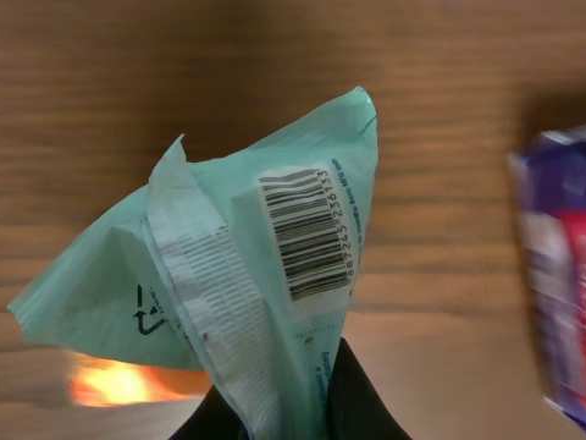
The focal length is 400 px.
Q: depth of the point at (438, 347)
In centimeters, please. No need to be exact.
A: Its depth is about 18 cm.
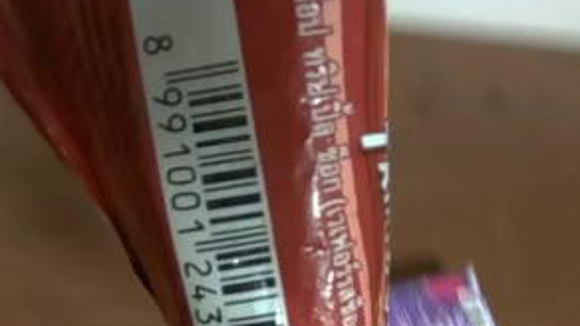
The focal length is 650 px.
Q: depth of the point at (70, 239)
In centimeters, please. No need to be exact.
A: Its depth is about 43 cm.
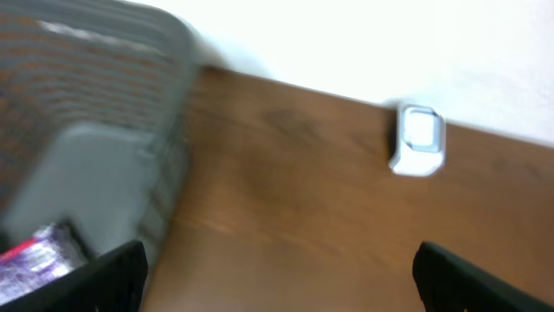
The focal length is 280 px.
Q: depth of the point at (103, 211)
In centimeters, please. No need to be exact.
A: Its depth is about 44 cm.
